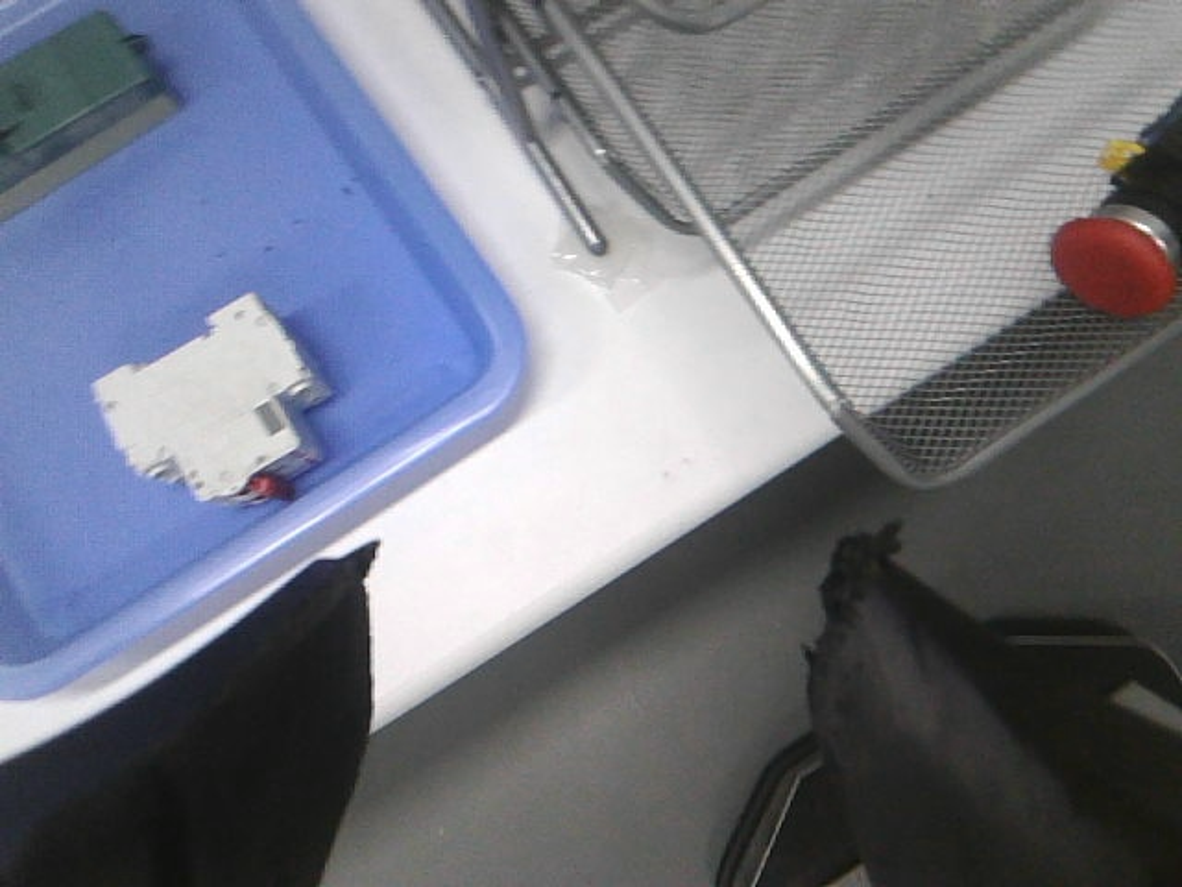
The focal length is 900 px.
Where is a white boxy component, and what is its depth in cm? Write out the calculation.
Location: (207, 416)
Edges: (135, 469), (310, 368)
Apparent size = sqrt((310 - 135)^2 + (469 - 368)^2) = 202 px
True size: about 7.5 cm
Distance from the camera = focal length * true size / apparent size = 900 * 7.5 / 202 = 33.4 cm
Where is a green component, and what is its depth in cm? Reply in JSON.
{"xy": [80, 93], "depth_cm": 39.3}
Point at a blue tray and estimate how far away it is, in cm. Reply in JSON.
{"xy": [277, 189], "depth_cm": 41.4}
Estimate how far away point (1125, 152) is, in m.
0.291
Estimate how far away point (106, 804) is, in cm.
6.1
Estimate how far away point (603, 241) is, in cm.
40.0
